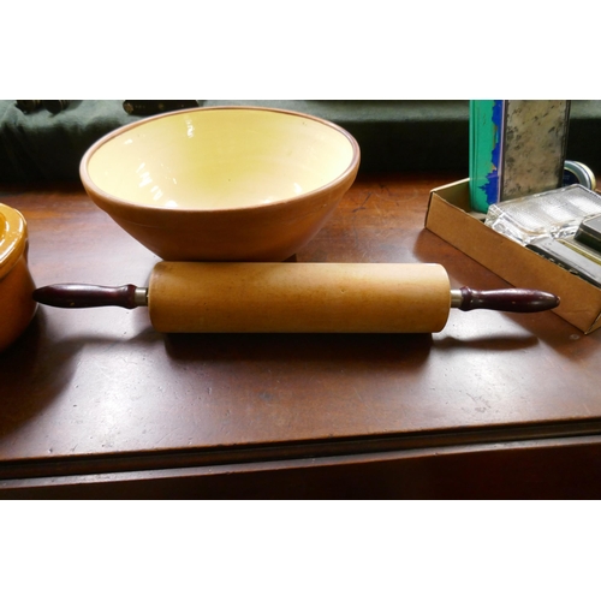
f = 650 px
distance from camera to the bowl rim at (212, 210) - 0.520 m
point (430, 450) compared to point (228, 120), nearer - Point (430, 450)
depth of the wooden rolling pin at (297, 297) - 0.557 m
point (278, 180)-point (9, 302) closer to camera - Point (9, 302)
